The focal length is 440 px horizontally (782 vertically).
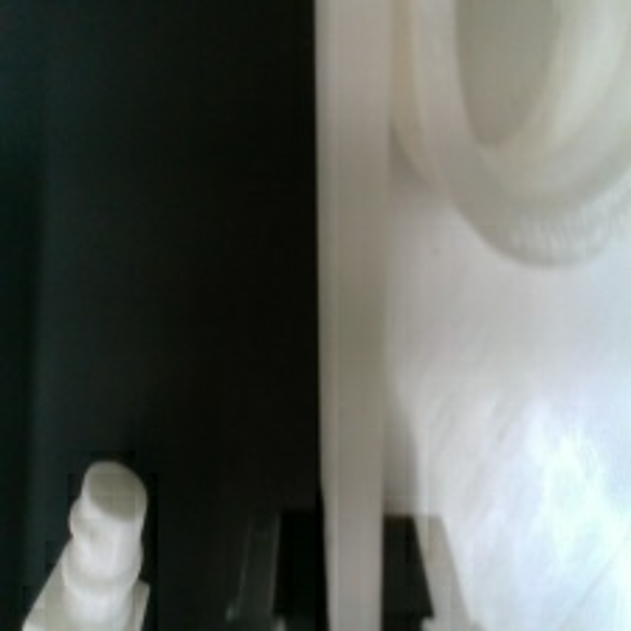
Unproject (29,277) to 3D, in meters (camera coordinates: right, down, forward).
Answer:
(-0.101, -0.006, 0.155)

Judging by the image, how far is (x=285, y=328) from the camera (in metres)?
0.16

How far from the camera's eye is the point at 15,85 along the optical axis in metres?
0.15

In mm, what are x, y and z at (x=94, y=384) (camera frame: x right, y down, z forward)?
(-81, 15, 160)

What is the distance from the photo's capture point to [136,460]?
16.4 cm

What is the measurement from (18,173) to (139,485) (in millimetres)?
72

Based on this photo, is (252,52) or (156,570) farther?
(156,570)

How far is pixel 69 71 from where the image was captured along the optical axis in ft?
0.48

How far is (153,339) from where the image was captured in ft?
0.52

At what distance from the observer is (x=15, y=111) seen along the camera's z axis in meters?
0.15

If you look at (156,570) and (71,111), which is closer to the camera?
(71,111)

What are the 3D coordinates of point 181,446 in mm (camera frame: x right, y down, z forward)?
(-51, 28, 164)

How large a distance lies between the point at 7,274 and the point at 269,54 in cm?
10.0

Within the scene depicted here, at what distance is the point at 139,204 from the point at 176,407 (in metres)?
0.04

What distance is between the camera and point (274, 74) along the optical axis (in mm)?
150

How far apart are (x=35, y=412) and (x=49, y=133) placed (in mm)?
56

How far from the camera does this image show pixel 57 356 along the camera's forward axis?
15.9cm

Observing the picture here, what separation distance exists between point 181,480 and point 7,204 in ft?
0.26

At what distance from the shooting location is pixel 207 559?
170mm

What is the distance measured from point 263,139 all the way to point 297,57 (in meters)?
0.02
